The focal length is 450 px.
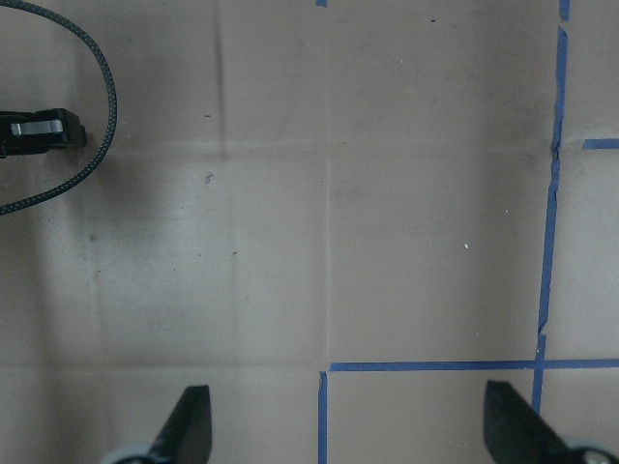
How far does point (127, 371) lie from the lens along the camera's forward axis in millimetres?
497

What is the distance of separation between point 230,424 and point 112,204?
27.6 centimetres

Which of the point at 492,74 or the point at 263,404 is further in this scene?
the point at 263,404

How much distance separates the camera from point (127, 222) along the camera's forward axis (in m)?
0.47

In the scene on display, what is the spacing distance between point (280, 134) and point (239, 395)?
29.0 centimetres

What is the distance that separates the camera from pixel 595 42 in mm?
441

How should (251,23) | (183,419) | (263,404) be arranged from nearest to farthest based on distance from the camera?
(183,419) → (251,23) → (263,404)

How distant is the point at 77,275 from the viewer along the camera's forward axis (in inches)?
18.83

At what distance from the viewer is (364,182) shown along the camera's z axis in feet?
1.52

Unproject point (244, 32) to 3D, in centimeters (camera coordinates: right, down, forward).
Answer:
(-6.5, -19.7, 43.8)

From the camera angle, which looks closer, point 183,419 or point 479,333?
point 183,419

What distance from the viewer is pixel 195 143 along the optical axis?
456 millimetres

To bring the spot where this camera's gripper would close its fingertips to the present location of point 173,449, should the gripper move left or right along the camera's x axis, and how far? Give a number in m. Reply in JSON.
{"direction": "left", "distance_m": 0.046}

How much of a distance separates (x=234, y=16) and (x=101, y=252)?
277 mm

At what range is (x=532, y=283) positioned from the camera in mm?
483

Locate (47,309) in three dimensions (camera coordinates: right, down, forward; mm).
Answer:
(-284, 83, 484)

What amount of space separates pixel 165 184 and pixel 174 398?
0.24 meters

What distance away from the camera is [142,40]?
1.441ft

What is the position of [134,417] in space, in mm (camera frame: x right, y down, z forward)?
(-198, 207, 506)

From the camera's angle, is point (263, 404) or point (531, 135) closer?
point (531, 135)

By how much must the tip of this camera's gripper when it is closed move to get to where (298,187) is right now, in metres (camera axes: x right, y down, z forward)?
(-0.025, -0.106, 0.304)

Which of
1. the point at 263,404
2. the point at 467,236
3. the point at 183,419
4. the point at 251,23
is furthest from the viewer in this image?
the point at 263,404

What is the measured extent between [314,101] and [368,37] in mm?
81

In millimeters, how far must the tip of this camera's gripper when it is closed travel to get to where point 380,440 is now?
402

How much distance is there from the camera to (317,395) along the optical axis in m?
0.50

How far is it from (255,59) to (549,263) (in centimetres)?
37.3

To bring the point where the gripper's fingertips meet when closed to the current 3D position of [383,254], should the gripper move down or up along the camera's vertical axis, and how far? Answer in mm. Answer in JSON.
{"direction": "up", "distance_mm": 35}
